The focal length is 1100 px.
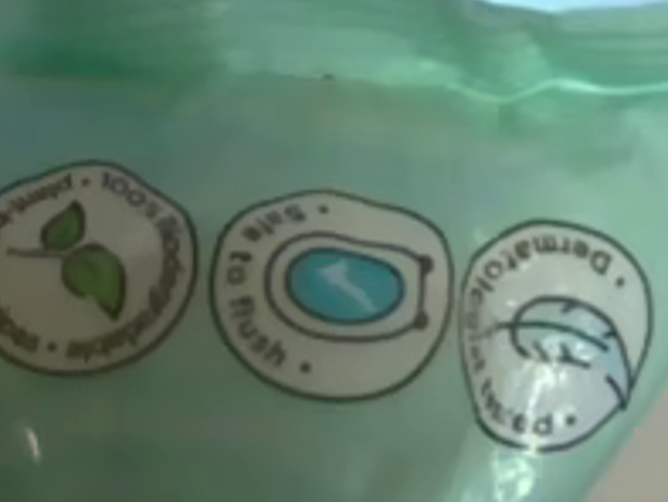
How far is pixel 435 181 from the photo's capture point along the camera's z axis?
89 millimetres

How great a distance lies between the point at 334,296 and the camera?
0.263 feet

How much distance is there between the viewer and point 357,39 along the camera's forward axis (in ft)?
0.335

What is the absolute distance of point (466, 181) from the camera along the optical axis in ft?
0.295

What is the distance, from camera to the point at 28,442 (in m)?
0.075

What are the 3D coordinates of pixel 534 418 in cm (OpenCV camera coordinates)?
(1.4, 1.2, 8.3)

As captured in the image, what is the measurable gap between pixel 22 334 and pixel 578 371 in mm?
41

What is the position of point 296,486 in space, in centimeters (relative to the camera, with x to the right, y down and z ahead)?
(-0.3, 1.6, 7.4)

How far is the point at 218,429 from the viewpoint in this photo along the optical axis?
7.5cm

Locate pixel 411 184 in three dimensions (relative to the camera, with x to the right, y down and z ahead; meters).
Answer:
(0.006, -0.005, 0.088)

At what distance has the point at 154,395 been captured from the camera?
0.248 feet

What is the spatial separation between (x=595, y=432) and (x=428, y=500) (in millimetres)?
15

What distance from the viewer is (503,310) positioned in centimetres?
8.4

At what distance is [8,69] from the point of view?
0.323 feet
